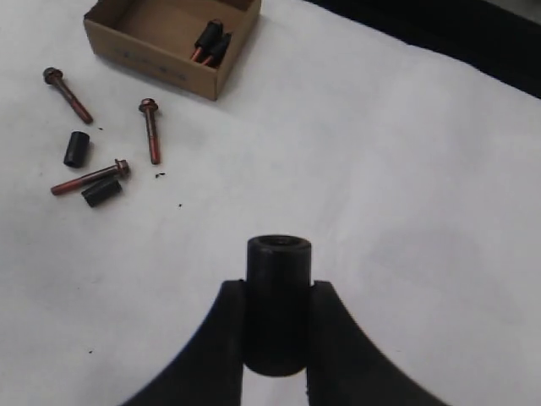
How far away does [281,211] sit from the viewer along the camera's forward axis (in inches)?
17.28

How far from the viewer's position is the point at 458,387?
39.3 cm

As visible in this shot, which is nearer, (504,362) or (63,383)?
(63,383)

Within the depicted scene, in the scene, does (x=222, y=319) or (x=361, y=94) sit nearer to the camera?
(x=222, y=319)

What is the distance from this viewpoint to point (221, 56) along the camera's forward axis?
50.1cm

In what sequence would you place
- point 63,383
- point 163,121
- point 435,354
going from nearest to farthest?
1. point 63,383
2. point 435,354
3. point 163,121

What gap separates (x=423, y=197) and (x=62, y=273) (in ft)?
1.249

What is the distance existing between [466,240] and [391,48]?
26.7 cm

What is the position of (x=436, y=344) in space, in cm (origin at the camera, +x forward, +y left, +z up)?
(40.7, -15.8, -15.6)

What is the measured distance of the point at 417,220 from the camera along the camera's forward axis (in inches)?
18.08

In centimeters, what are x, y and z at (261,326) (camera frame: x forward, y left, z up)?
(10.5, 0.3, -3.6)

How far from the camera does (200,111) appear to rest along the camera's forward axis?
1.549 ft

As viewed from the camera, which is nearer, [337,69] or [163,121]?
[163,121]

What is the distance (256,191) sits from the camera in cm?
44.3

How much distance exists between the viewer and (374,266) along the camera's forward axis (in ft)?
1.410

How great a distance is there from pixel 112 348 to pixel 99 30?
31.3 cm

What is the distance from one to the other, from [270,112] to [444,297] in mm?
274

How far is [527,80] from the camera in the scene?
1.906ft

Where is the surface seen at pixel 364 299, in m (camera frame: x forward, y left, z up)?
(0.415, -0.090, -0.114)

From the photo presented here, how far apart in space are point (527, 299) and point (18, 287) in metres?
0.501

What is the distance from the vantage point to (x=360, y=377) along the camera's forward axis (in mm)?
69

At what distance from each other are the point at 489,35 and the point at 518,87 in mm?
83

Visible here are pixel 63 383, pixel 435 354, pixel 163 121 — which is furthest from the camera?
pixel 163 121
